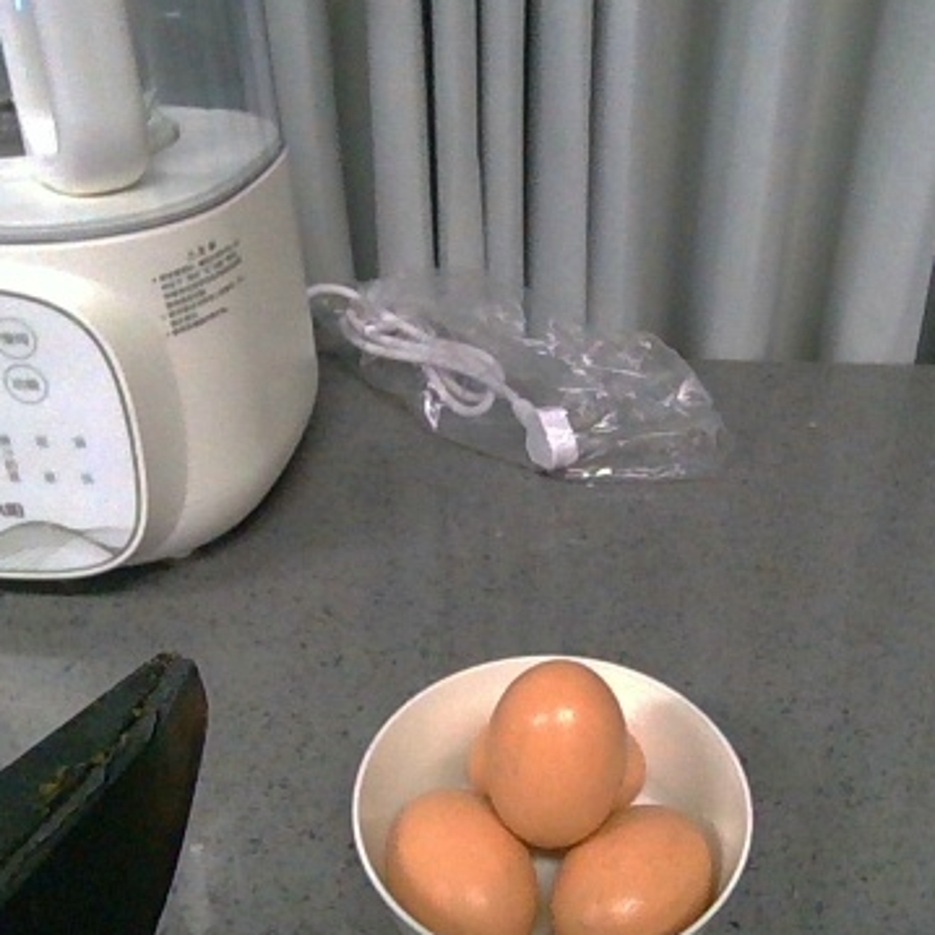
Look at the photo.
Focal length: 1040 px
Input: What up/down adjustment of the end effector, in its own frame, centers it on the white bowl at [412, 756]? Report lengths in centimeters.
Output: Down 18.4 cm
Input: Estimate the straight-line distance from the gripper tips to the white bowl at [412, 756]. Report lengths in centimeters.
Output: Approx. 25.2 cm
